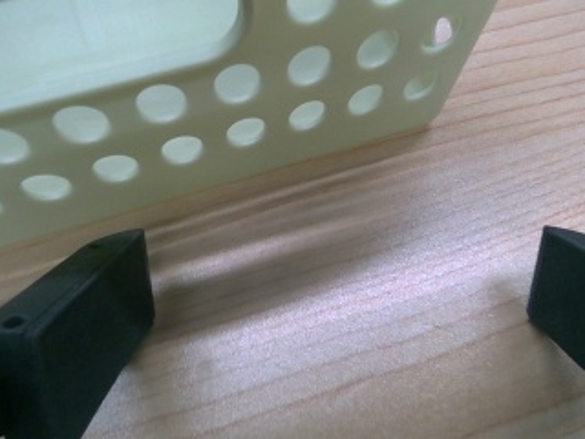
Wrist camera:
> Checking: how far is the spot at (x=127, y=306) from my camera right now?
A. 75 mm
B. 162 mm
A
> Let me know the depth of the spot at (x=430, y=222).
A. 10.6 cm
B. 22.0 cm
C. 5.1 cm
A
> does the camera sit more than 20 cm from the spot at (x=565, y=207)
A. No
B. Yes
A
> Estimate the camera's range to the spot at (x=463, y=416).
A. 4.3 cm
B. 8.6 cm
B
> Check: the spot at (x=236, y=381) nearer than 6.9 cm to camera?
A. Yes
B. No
B
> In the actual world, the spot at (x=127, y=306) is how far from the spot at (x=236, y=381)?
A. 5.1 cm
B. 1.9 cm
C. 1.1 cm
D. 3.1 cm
D
